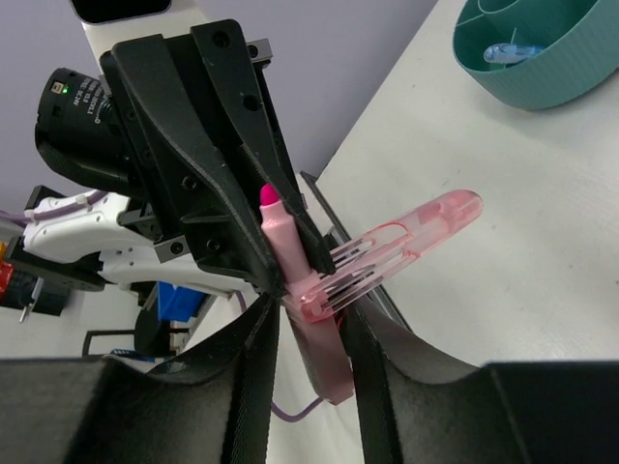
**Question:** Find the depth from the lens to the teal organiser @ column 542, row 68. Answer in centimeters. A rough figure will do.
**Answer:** 32cm

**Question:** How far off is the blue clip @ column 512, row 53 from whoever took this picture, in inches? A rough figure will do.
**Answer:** 12in

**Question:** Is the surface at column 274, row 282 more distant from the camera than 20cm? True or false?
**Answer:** false

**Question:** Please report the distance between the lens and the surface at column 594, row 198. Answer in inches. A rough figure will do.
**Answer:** 13in

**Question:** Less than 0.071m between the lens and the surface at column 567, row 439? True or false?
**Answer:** true

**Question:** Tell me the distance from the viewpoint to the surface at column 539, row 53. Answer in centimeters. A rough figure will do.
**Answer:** 31cm

